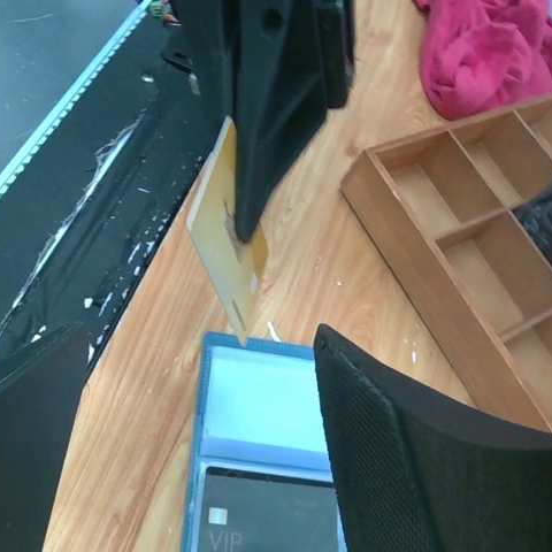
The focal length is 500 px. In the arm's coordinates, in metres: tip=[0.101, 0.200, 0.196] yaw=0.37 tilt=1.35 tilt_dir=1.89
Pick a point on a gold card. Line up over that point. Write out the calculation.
Gold card: at (234, 259)
Spot straight below the gripper: (135, 437)
Offset right in the image ≈ 0.021 m
Offset up in the image ≈ 0.046 m
Image right, in the arm's axes = (cos(yaw), sin(yaw)) = (cos(0.37), sin(0.37)) = (0.932, 0.362)
Image up, in the arm's axes = (-sin(yaw), cos(yaw)) = (-0.362, 0.932)
Move = offset right × image right + offset up × image up = 0.021 × (0.932, 0.362) + 0.046 × (-0.362, 0.932) = (0.003, 0.050) m
Target = tip + move = (0.101, 0.200) + (0.003, 0.050) = (0.104, 0.250) m
Length of the move = √(0.003² + 0.050²) = 0.050 m
Lined up already (within 0.02 m)? 0.050 ≥ 0.02, so no
